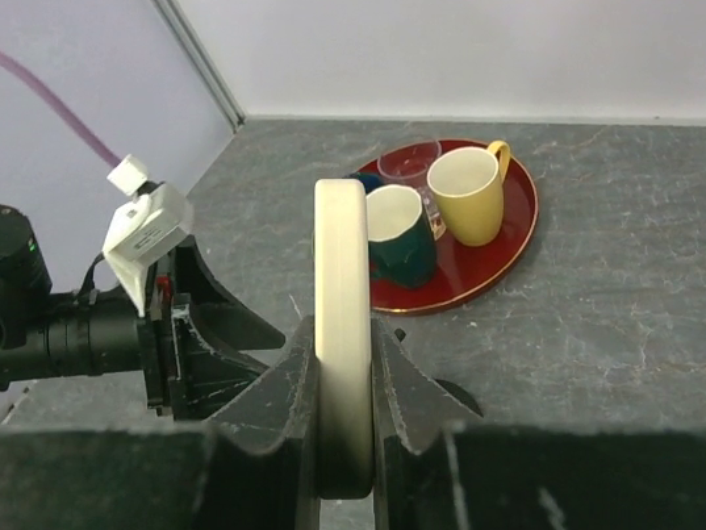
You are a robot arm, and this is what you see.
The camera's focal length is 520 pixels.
Prompt: Is it more than 600 millimeters from the camera to pixel (x=228, y=397)?
(a) No
(b) Yes
Response: (a)

Prompt: closer one? pixel (x=67, y=145) / pixel (x=422, y=429)
(a) pixel (x=422, y=429)
(b) pixel (x=67, y=145)
Response: (a)

Prompt: If you measured straight from pixel (x=422, y=429) to pixel (x=354, y=49) with a ruler, what would you get?
(a) 262 millimeters
(b) 847 millimeters
(c) 1523 millimeters
(d) 471 millimeters
Response: (b)

Prompt: How do pixel (x=354, y=49) and pixel (x=593, y=391) compare, which is closer to the camera?
(a) pixel (x=354, y=49)
(b) pixel (x=593, y=391)
Response: (b)

Prompt: Straight-line distance, pixel (x=518, y=165) to pixel (x=228, y=397)?
(a) 897 millimeters
(b) 488 millimeters
Response: (b)

